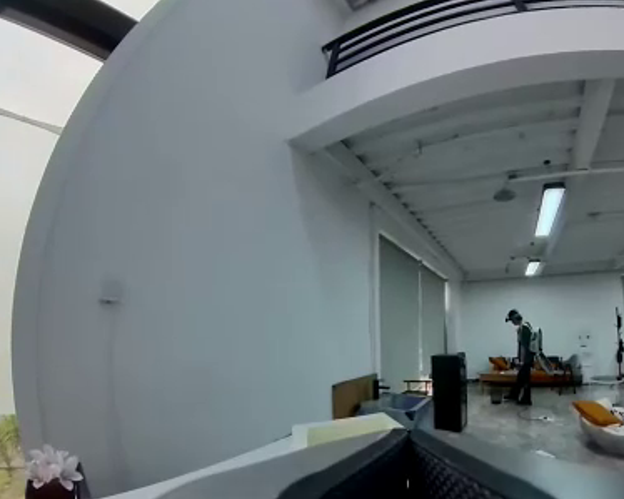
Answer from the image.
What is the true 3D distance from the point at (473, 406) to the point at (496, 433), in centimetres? 121.3
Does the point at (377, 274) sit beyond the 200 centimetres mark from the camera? Yes
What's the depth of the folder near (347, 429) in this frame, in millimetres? 665
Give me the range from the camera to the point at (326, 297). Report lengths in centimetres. 184.5
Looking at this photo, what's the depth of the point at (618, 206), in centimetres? 168.4
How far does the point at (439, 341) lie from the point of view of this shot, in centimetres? 412.6
